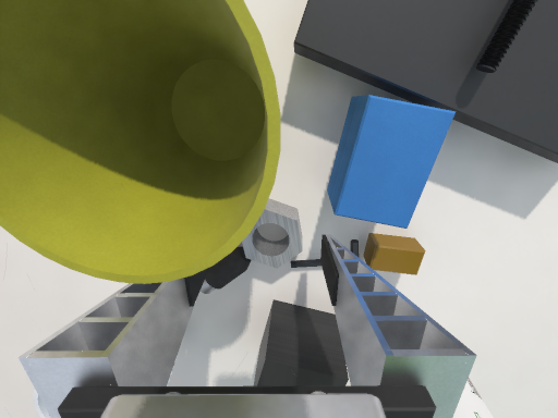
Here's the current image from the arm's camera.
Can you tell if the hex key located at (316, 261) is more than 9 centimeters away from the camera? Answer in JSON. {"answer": true}
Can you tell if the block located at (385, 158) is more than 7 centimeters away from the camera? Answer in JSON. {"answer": true}
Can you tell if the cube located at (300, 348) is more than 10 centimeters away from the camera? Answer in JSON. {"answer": true}
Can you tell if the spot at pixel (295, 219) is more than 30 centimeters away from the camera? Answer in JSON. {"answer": false}
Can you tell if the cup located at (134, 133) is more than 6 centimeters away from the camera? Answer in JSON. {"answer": true}
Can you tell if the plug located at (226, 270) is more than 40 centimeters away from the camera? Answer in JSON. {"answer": false}
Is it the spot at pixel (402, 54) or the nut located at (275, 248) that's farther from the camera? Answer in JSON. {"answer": "nut located at (275, 248)"}
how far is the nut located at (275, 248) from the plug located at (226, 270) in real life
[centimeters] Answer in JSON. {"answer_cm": 3.7}
